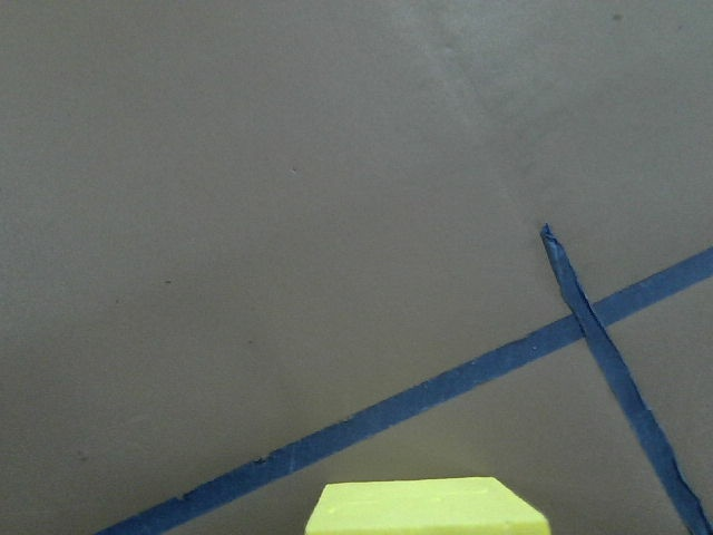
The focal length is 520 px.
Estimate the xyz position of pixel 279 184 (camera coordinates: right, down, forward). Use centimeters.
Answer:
(-3.0, -3.3, 19.8)

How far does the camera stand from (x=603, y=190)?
0.196m

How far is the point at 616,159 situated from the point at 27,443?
245 mm

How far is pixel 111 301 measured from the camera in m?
0.192

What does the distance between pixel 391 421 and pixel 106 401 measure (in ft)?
0.342

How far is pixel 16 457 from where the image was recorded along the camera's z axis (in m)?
0.188

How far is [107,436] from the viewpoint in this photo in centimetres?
18.9

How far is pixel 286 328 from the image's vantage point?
19.3cm

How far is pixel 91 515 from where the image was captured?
184mm

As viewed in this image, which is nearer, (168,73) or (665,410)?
(665,410)

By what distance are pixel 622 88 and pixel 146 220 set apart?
7.53 inches

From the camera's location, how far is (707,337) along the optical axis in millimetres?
187

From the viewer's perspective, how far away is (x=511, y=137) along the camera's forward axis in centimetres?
20.1

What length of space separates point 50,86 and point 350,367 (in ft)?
0.533

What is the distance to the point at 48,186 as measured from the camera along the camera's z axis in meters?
0.199

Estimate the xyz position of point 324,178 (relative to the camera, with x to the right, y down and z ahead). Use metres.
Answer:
(-0.012, -0.035, 0.199)

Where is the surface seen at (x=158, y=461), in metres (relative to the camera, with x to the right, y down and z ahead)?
(-0.072, 0.070, 0.187)

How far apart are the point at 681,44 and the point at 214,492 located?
248 mm

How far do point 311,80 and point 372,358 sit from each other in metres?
0.110
